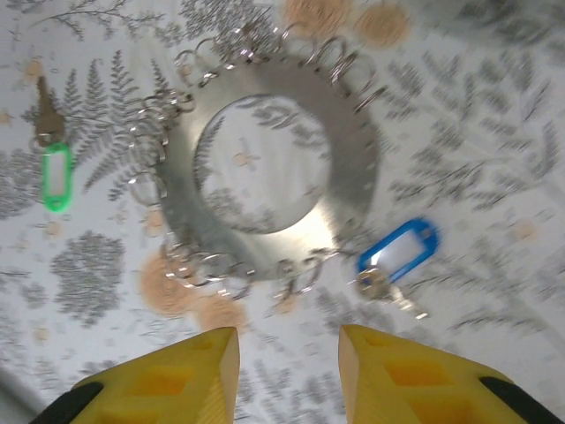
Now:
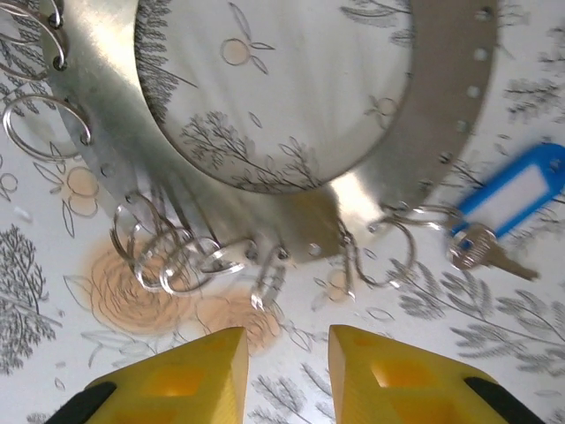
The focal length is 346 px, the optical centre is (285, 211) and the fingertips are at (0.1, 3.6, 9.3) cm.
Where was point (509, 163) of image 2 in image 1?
[395, 231]
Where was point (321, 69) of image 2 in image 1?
[282, 170]
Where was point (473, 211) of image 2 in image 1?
[371, 259]
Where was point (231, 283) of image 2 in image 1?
[219, 289]
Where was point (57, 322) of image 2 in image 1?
[123, 299]
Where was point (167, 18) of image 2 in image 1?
[212, 143]
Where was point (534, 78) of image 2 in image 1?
[406, 181]
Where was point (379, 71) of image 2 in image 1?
[313, 173]
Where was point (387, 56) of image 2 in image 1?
[317, 165]
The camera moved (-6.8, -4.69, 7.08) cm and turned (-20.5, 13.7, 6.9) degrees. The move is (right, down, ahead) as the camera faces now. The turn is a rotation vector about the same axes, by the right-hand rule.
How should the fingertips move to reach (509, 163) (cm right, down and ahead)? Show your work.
Match in image 1: (395, 231)
Lens distortion: small
Corrected for the turn = (395, 231) rotated by (20.5, -13.7, -6.9) degrees = (305, 97)
Parallax in x = 305 - 509 = -204 px
Pixels from centre = 305 - 285 = 20 px
Depth = (focal length * move right - pixels from centre * move ahead) / parallax = (346 * (-6.8) - 20 * 7.08) / (-204) = (-2352.8 - 141.6) / (-204) = -2494.4 / (-204) = 12.2 cm
Right of the camera = (x - centre x) * depth / focal length = (509 - 285) * 12.2 / 346 = 7.9 cm
Down from the camera = (y - centre y) * depth / focal length = (163 - 211) * 12.2 / 346 = -1.7 cm
Offset = (right, down, depth) - fingertips = (7.9, -1.7, 12.2) - (0.1, 3.6, 9.3) = (7.8, -5.3, 2.9) cm
Would the fingertips close on that exact spot? no
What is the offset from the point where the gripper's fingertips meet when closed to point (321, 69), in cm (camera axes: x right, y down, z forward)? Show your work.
Match in image 1: (282, 170)
Lens distortion: small
Corrected for the turn = (282, 170) rotated by (20.5, -13.7, -6.9) degrees = (177, 35)
Parallax in x = 177 - 321 = -144 px
Pixels from centre = 177 - 285 = -108 px
Depth = (focal length * move right - pixels from centre * move ahead) / parallax = (346 * (-6.8) - (-108) * 7.08) / (-144) = (-2352.8 - (-764.64)) / (-144) = -1588.16 / (-144) = 11.0 cm
Right of the camera = (x - centre x) * depth / focal length = (321 - 285) * 11.0 / 346 = 1.1 cm
Down from the camera = (y - centre y) * depth / focal length = (69 - 211) * 11.0 / 346 = -4.5 cm
Offset = (right, down, depth) - fingertips = (1.1, -4.5, 11.0) - (0.1, 3.6, 9.3) = (1.0, -8.1, 1.7) cm
Would the fingertips close on that exact spot? no
